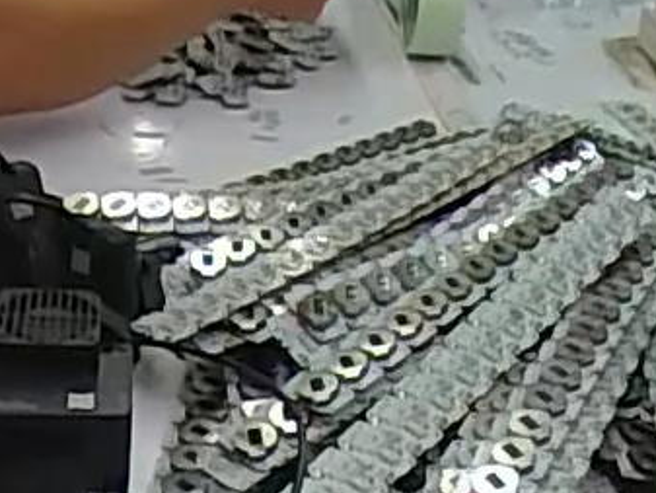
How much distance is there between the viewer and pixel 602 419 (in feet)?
1.528

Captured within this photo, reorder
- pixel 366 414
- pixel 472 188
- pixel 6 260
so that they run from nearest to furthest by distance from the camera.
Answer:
pixel 366 414, pixel 6 260, pixel 472 188

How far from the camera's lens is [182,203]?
0.621 metres

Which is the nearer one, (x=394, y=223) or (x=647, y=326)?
(x=647, y=326)

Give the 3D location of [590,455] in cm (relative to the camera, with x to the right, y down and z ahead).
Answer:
(10.5, 8.3, 45.2)

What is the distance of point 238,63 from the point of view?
2.917 feet

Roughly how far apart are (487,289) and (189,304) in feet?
0.452

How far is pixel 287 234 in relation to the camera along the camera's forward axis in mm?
596

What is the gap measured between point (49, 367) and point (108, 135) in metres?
0.341

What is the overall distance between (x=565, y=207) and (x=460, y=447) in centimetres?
17.2

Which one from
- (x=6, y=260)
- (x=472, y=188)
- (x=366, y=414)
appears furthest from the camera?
(x=472, y=188)

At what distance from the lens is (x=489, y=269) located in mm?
538

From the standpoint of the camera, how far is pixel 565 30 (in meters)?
1.074

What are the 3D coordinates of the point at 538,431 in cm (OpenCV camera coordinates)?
(8.4, 7.4, 45.3)

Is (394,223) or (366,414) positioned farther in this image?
(394,223)

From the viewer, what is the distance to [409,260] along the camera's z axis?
0.549 metres

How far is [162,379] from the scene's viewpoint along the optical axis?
21.10 inches

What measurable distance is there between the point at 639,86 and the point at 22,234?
597mm

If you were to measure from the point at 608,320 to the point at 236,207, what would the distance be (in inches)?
8.40

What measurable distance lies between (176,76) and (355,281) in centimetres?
36.3

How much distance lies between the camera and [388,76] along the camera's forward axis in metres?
0.932

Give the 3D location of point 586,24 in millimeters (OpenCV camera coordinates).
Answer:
(238, -202, 1063)

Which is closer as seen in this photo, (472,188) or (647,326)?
(647,326)
